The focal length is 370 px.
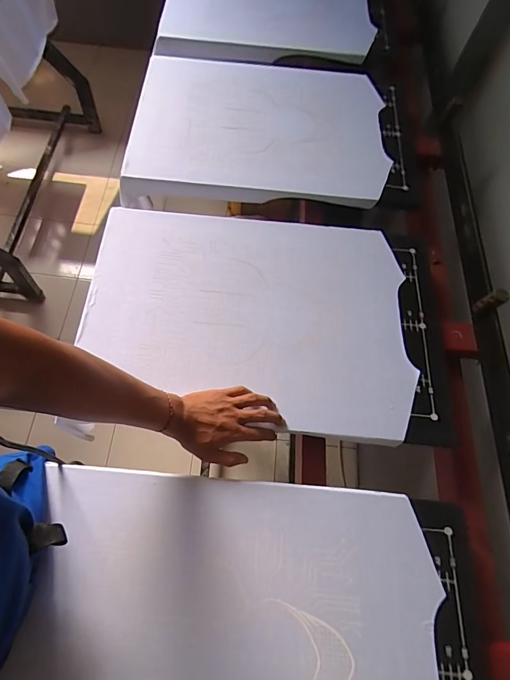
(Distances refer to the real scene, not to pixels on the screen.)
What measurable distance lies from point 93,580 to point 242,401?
300 millimetres

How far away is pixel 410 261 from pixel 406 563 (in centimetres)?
51.8

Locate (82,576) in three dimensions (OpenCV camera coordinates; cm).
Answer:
(-22.0, 30.2, 43.7)

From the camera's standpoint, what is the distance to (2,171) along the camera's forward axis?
205.7 centimetres

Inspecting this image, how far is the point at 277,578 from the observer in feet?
1.537

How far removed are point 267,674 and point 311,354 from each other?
16.87 inches

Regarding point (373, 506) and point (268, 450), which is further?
point (268, 450)

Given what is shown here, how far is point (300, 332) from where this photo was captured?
2.060ft

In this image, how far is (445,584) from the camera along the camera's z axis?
1.594 feet

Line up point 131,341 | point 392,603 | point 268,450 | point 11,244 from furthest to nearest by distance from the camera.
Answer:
point 11,244 → point 268,450 → point 131,341 → point 392,603

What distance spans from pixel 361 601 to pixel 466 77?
114.6 centimetres

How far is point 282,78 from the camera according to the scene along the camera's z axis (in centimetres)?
96.2

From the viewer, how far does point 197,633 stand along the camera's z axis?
434 millimetres

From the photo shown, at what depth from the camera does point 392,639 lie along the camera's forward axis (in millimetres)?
447

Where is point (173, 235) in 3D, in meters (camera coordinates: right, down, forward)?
(-0.155, -0.191, 0.704)

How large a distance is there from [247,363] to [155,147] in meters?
0.524

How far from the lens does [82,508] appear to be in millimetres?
473

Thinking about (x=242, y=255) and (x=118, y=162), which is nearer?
(x=242, y=255)

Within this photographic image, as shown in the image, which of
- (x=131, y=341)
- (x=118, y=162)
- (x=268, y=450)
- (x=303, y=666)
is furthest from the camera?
(x=118, y=162)

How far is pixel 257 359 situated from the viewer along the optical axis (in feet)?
1.973

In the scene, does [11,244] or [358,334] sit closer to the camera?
[358,334]

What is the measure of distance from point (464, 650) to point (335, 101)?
1.029m

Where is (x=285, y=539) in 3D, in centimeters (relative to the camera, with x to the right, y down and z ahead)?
(4.0, 27.2, 48.8)
